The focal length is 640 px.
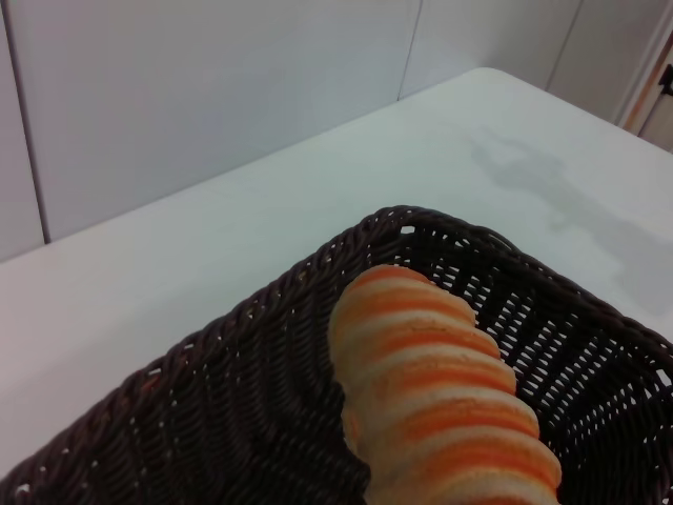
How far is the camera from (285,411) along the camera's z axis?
419 mm

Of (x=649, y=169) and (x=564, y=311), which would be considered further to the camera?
(x=649, y=169)

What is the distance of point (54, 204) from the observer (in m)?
0.500

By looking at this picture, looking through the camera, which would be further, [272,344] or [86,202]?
[86,202]

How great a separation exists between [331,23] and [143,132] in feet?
0.726

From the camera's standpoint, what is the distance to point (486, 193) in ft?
2.255

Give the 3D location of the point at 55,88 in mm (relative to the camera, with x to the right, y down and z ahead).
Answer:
(-188, -114, 443)

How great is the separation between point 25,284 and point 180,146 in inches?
6.74

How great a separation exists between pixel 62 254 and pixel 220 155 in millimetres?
173

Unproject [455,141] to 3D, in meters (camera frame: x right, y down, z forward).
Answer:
(0.150, -0.135, 0.761)

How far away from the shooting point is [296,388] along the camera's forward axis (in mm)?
426

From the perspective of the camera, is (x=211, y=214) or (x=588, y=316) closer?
(x=588, y=316)

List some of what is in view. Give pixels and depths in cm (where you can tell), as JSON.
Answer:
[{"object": "bread", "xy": [442, 390]}, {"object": "basket", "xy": [211, 411], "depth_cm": 36.9}]

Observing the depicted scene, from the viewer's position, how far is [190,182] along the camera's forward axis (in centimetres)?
60.2

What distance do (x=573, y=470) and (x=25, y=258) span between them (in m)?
0.429

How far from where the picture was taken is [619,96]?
1.325 metres

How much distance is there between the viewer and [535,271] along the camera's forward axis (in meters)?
0.430

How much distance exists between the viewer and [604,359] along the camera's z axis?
41.8 centimetres
